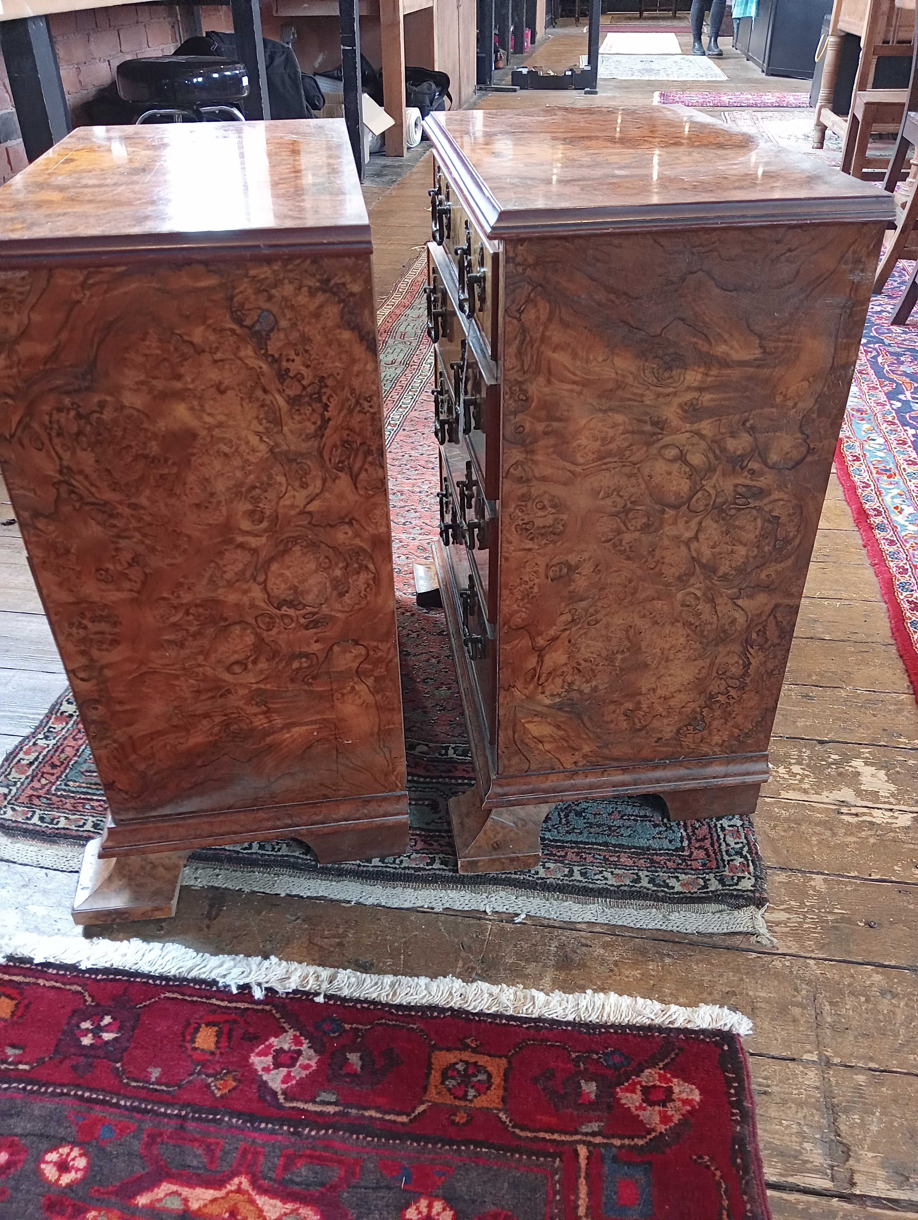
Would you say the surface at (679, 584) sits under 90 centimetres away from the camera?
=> No
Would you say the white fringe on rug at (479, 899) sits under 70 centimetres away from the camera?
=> No
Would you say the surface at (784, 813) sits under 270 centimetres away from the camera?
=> Yes
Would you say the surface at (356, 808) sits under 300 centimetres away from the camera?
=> Yes
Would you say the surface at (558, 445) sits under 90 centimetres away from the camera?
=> No
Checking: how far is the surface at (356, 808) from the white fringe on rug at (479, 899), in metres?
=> About 0.175 metres
